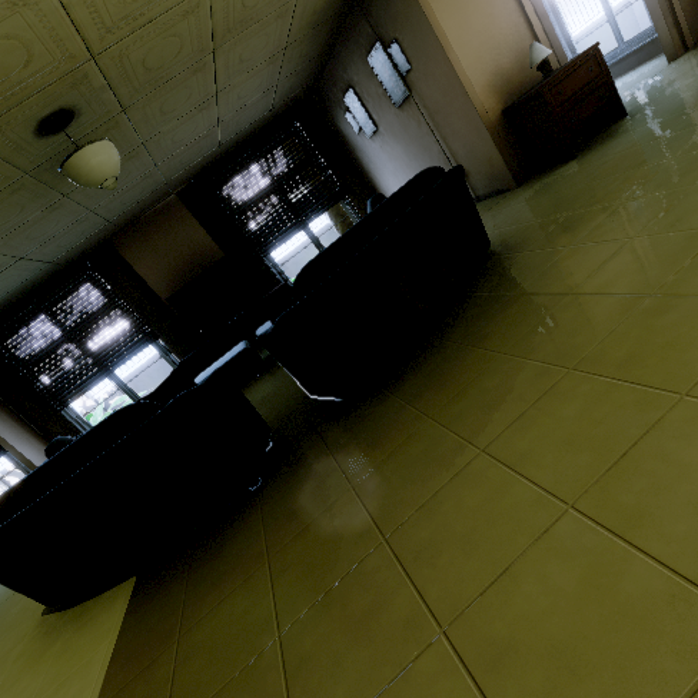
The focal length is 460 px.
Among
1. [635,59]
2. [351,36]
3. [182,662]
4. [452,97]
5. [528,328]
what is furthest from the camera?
[635,59]

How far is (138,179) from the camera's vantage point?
6.38m

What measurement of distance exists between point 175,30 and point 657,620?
4.70 m

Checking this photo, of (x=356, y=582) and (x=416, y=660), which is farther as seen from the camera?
(x=356, y=582)

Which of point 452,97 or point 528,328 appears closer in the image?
point 528,328

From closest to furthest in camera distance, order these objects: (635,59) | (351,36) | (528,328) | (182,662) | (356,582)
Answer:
(356,582), (182,662), (528,328), (351,36), (635,59)

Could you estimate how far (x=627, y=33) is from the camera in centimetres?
1413

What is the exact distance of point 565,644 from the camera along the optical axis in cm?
96

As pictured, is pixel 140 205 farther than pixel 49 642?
Yes

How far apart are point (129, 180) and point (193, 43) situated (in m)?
2.51

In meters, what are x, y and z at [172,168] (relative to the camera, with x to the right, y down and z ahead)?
(-2.46, -2.54, 6.91)

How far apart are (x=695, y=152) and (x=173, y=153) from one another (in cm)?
589

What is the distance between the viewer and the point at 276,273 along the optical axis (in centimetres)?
874

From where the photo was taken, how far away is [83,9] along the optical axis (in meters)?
3.03

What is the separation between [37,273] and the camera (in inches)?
282

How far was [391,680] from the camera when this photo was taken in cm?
118

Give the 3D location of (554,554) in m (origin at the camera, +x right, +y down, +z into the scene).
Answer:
(0.56, 0.55, 1.16)

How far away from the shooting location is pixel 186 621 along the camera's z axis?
2117mm

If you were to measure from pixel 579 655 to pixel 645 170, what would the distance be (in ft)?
10.9

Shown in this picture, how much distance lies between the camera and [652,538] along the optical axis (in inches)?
40.1

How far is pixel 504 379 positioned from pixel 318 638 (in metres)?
1.29

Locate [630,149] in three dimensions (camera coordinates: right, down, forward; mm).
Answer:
(2399, -1687, 3783)

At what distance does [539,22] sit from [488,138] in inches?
54.5
